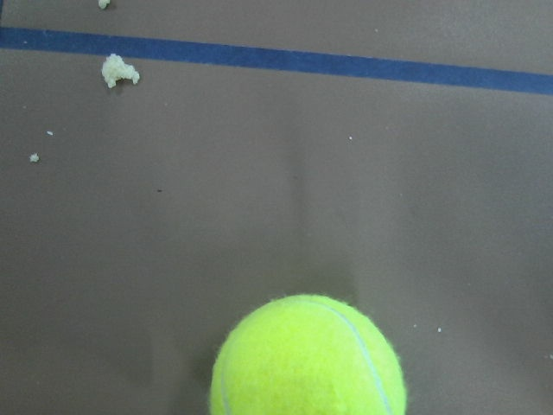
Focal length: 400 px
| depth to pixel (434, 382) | 183 millimeters |
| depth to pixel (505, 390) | 184 millimeters |
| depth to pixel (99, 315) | 178 millimeters |
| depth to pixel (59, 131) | 182 millimeters |
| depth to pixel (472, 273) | 187 millimeters |
